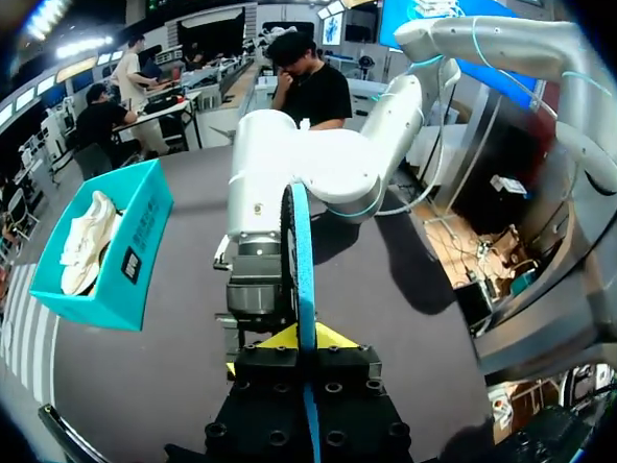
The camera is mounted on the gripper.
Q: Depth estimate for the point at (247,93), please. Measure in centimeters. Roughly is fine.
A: 243 centimeters, roughly.
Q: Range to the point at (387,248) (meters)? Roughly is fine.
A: It's about 0.46 meters away.
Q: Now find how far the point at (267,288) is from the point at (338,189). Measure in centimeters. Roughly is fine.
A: I'd say 14 centimeters.
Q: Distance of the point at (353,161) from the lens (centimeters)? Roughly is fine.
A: About 25 centimeters from the camera.
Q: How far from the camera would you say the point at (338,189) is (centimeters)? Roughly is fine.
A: It's roughly 26 centimeters from the lens.
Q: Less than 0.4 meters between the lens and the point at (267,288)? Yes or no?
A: yes
